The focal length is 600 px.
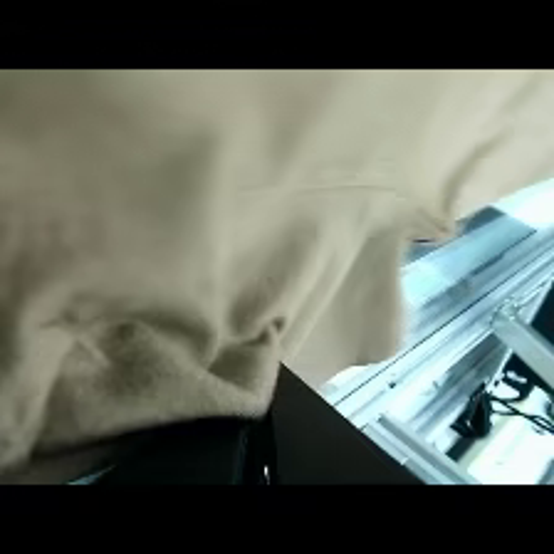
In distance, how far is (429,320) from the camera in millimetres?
416

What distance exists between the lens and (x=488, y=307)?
1.515 ft

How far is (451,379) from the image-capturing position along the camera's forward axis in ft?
1.817

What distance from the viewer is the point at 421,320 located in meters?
0.408

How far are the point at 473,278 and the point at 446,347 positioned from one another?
0.056 meters

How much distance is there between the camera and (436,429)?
590 mm

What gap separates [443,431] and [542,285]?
0.610ft

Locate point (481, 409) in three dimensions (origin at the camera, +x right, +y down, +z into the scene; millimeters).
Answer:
(244, 134, 650)

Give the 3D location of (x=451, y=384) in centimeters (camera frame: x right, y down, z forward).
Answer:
(18.2, 9.2, 56.1)

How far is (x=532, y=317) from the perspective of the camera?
1.893ft

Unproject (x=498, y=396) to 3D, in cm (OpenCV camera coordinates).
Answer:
(26.6, 12.2, 65.8)

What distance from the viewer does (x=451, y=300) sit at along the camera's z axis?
42.9 centimetres

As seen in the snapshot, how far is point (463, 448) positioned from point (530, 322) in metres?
0.210

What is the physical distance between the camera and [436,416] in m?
0.571

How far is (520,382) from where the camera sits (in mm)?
640
